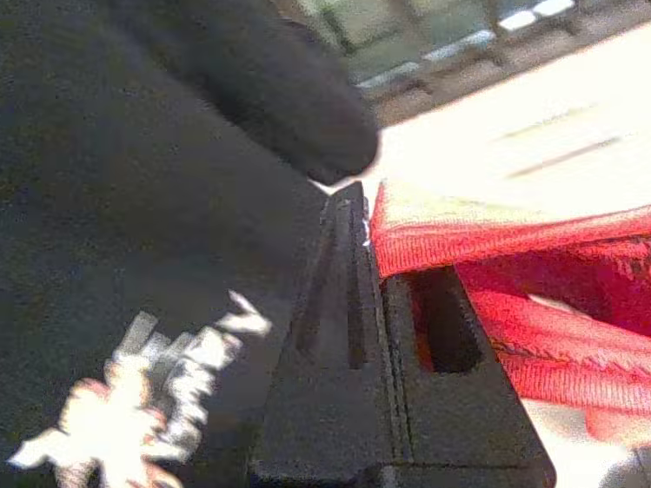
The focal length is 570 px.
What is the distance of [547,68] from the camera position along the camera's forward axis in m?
1.001

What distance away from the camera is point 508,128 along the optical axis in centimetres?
101.2

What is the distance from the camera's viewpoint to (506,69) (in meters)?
1.027

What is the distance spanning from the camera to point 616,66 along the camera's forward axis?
0.965 m

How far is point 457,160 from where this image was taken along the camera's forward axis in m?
1.039

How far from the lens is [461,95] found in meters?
1.052

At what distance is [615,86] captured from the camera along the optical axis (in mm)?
959

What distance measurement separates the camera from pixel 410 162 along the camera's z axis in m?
1.068

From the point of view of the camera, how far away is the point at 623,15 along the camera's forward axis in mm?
959
